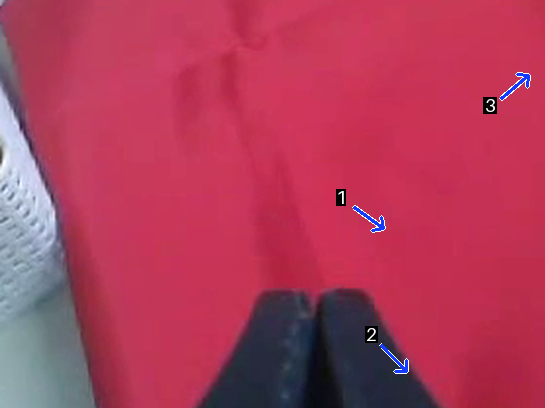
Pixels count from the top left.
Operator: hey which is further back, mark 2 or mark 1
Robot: Farther: mark 1
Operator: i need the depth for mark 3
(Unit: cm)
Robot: Roughly 44.6 cm.
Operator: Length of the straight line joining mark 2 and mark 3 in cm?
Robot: Roughly 37.2 cm.
